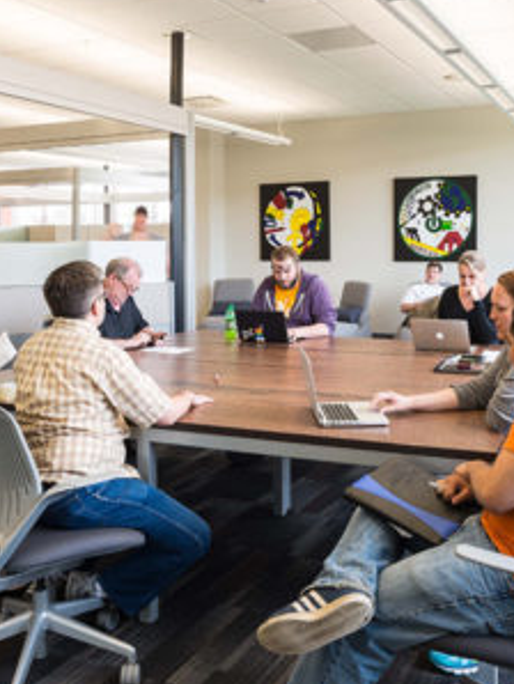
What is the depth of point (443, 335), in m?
3.71
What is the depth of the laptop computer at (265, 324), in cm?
399.6
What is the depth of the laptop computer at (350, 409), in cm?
225.6
